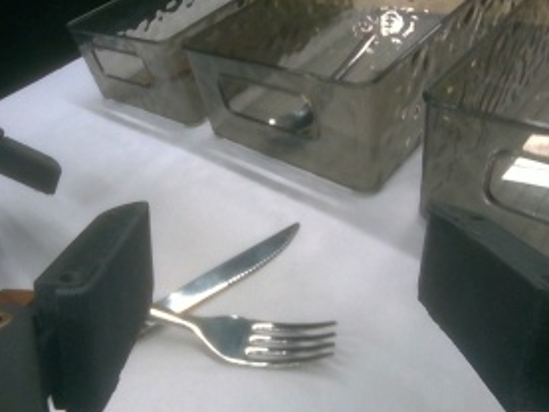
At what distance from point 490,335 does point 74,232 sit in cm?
27.5

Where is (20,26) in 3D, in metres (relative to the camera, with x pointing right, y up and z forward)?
(-0.325, 0.230, 0.525)

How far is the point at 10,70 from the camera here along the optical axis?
20.94 inches

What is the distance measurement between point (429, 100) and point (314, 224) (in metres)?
0.097

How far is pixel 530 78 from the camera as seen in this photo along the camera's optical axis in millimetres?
307

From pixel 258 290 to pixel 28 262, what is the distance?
0.162m

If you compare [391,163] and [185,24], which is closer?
[391,163]

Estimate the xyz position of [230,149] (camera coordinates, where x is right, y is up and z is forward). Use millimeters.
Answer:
(-34, 43, 328)

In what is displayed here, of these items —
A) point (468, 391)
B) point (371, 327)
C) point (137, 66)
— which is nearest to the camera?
point (468, 391)

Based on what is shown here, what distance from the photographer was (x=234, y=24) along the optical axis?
12.75 inches

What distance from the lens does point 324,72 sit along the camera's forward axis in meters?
0.383

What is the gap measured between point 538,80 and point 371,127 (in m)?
0.163

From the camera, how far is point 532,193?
0.190 metres

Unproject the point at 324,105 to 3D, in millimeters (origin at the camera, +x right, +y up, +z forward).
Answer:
(27, 55, 238)

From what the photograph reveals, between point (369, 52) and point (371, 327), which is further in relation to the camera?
point (369, 52)

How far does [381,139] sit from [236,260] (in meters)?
0.106

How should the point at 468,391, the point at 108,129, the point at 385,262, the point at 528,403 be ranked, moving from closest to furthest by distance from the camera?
the point at 528,403
the point at 468,391
the point at 385,262
the point at 108,129

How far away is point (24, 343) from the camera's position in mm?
58

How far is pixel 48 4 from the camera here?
1.766 feet

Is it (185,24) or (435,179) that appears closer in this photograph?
(435,179)

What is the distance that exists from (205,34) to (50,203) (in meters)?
0.173

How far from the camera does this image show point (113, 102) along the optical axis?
42.4 centimetres

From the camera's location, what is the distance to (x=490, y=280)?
0.265 ft
